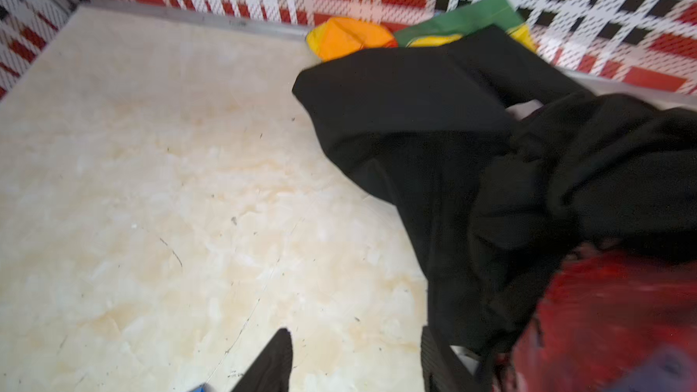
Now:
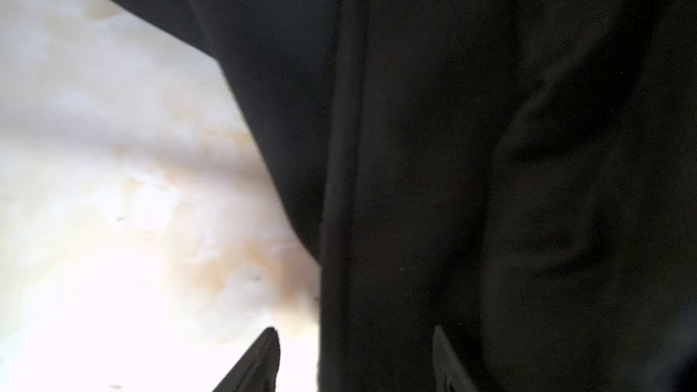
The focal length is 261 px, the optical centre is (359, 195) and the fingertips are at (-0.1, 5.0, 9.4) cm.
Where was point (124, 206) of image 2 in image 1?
[365, 255]
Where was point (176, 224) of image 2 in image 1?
[379, 263]
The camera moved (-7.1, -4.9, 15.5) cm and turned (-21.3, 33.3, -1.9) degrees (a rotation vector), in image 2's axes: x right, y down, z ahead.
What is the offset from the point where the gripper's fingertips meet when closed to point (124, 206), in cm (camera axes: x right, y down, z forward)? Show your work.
Same point in image 1: (365, 255)
Lens distortion: small
Corrected for the turn = (365, 255) rotated by (21.3, -33.3, 1.9) degrees = (195, 153)
Parallax in x = 195 - 124 = 71 px
Pixels from centre = 195 - 359 = -164 px
Depth = (focal length * move right - pixels from centre * move ahead) / parallax = (261 * (-7.1) - (-164) * 15.5) / 71 = (-1853.1 - (-2542)) / 71 = 688.9 / 71 = 9.7 cm
Right of the camera = (x - centre x) * depth / focal length = (124 - 359) * 9.7 / 261 = -8.7 cm
Down from the camera = (y - centre y) * depth / focal length = (206 - 195) * 9.7 / 261 = 0.4 cm
From the fingertips = (right, down, depth) - fingertips = (-8.7, 0.4, 9.7) - (-0.1, 5.0, 9.4) = (-8.6, -4.6, 0.3) cm
If I closed now, would that point be between the fingertips? no
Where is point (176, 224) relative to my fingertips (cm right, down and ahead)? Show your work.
Same point in image 1: (379, 263)
Lens distortion: small, but non-square pixels can throw off triangulation
Depth by eye ≈ 10.4 cm
Right of the camera = (x - centre x) * depth / focal length = (176 - 359) * 10.4 / 261 = -7.3 cm
Down from the camera = (y - centre y) * depth / focal length = (224 - 195) * 10.4 / 261 = 1.2 cm
From the fingertips = (right, down, depth) - fingertips = (-7.3, 1.2, 10.4) - (-0.1, 5.0, 9.4) = (-7.2, -3.8, 1.0) cm
If I closed now, would that point be between the fingertips? no
